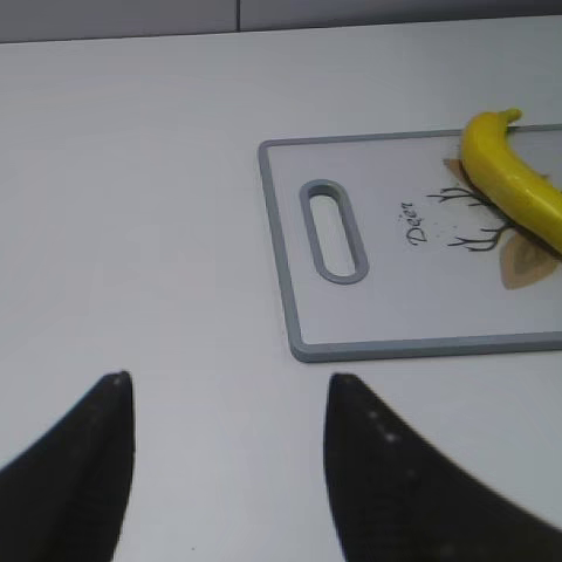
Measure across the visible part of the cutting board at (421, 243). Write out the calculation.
True size ≈ 19.5 cm
Endpoints: (274, 251), (533, 238)
Size in the image = √((533 - 274)² + (251 - 238)²) = 259 px
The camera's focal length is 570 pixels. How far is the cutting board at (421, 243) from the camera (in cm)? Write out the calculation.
Distance from the camera = focal length × true size / size in the image = 570 × 19.5 / 259 = 42.9 cm
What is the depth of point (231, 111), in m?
0.56
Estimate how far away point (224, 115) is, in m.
0.56
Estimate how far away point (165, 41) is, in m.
0.65
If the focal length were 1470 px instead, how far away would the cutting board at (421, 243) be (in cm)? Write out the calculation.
Distance from the camera = focal length × true size / size in the image = 1470 × 19.5 / 259 = 110.7 cm
